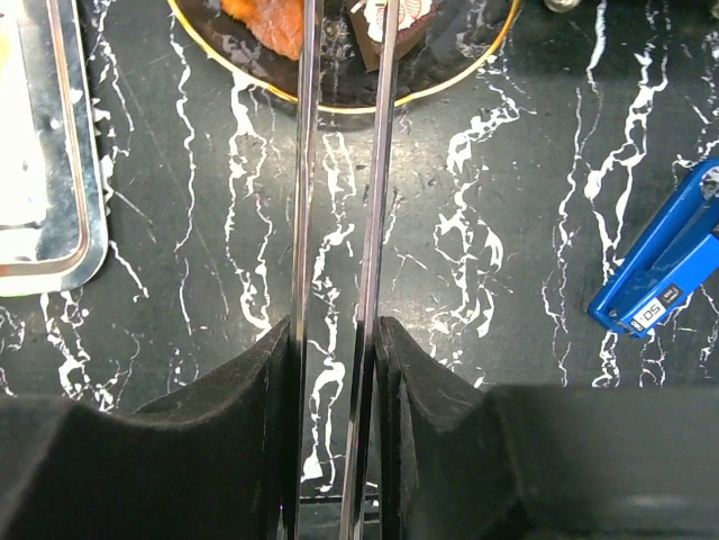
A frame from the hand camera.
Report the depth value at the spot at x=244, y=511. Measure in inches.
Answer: about 3 inches
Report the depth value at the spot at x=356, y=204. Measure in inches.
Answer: about 12 inches
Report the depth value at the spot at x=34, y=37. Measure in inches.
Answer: about 11 inches
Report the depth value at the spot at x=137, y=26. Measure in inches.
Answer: about 11 inches
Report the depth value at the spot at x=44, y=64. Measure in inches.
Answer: about 11 inches
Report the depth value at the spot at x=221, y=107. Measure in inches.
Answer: about 11 inches
